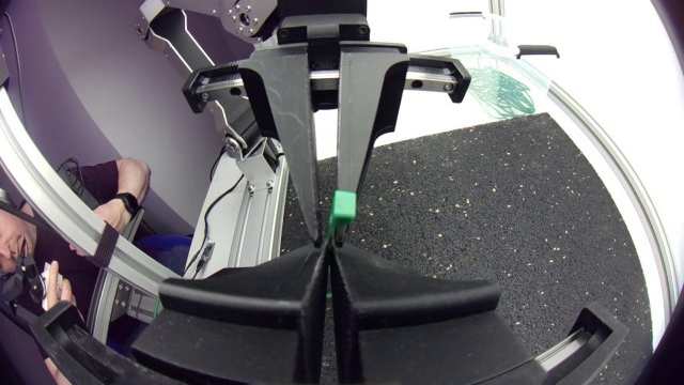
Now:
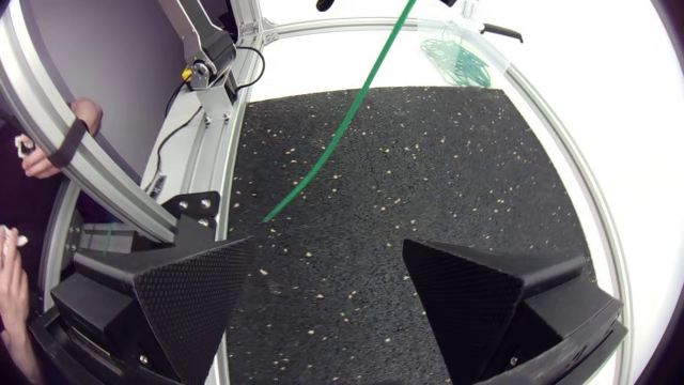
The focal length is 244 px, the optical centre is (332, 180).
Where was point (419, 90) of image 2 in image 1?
[465, 132]
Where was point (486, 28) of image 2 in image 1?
[522, 51]
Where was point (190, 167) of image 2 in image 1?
[237, 236]
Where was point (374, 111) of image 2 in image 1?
[421, 166]
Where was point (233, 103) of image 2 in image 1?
[275, 169]
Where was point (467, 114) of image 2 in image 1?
[516, 152]
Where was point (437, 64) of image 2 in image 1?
[479, 97]
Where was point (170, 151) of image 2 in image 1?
[217, 218]
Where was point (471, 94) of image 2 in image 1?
[518, 126]
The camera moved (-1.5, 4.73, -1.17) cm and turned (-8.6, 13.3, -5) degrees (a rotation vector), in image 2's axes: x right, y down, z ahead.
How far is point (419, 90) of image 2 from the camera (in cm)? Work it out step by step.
Match in image 1: (465, 132)
Lens distortion: too large to triangulate
Estimated depth ≈ 44.6 cm
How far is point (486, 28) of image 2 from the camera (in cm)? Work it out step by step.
Match in image 1: (522, 51)
Lens distortion: too large to triangulate
Estimated depth ≈ 30.7 cm
